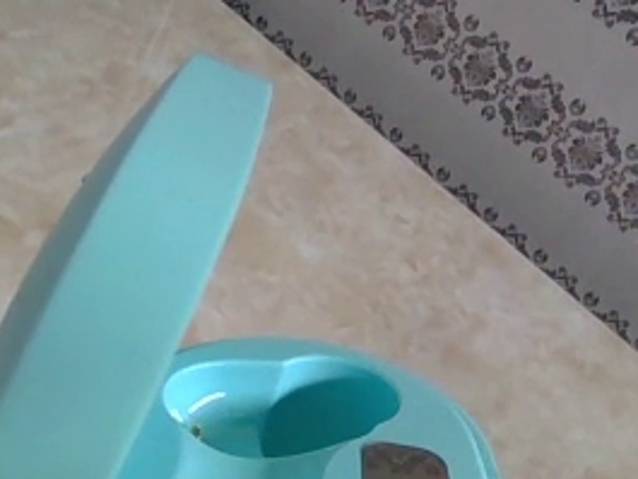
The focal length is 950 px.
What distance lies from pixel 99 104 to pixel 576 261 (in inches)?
17.54

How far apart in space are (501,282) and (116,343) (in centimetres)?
71.9

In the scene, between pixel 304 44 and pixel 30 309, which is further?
pixel 304 44

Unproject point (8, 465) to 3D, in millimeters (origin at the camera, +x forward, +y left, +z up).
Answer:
(65, 22, -16)

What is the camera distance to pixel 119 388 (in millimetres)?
66

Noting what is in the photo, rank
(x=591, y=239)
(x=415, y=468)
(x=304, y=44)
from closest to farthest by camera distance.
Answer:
(x=415, y=468) < (x=591, y=239) < (x=304, y=44)

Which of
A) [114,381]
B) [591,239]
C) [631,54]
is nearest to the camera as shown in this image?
[114,381]

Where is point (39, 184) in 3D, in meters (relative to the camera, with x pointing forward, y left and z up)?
(0.613, 0.183, 0.036)

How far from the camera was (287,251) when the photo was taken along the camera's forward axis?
677mm

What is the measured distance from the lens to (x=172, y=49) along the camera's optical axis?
78.6cm

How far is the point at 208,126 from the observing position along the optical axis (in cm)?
7.6

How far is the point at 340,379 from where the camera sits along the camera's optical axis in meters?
0.10

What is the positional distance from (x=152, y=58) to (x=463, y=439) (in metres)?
0.71

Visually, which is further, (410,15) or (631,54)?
(410,15)

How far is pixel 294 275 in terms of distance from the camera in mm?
664

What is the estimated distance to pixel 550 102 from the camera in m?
0.82

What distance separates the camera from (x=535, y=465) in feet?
2.10

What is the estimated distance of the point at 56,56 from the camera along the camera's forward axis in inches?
28.08

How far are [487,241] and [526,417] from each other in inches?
7.04

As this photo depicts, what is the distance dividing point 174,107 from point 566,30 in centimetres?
76.7

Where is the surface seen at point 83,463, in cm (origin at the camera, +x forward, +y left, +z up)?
(6.5, 1.6, -1.6)

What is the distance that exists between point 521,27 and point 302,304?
335mm
